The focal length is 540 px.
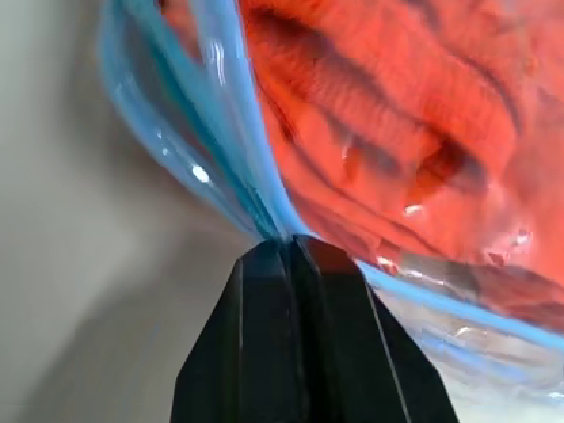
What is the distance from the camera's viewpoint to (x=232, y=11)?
3.69 inches

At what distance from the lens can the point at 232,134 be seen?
9.4 centimetres

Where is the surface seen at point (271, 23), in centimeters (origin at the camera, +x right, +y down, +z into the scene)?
(-0.2, -3.8, 10.8)

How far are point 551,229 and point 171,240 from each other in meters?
0.10

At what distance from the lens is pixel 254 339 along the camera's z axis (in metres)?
0.07

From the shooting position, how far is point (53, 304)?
0.343 ft

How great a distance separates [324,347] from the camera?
6.5 cm

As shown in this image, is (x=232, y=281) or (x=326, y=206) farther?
(x=326, y=206)

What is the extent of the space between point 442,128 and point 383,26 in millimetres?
26

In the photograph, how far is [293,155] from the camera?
4.29 inches

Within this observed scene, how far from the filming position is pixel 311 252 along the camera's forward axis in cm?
8.1

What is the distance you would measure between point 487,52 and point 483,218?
0.04m

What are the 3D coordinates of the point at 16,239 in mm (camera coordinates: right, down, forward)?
(-54, 6, 106)

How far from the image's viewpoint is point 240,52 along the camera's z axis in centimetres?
9.4

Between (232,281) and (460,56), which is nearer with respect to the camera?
(232,281)

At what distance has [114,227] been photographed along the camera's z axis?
11.8 centimetres

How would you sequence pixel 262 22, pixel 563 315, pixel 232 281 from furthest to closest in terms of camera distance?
pixel 563 315 → pixel 262 22 → pixel 232 281

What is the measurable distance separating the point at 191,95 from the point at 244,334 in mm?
47

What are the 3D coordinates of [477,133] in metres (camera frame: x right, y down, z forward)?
(0.045, -0.018, 0.126)

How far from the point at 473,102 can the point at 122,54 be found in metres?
0.08

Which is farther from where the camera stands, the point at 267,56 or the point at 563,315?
the point at 563,315

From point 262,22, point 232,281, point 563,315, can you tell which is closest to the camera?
point 232,281
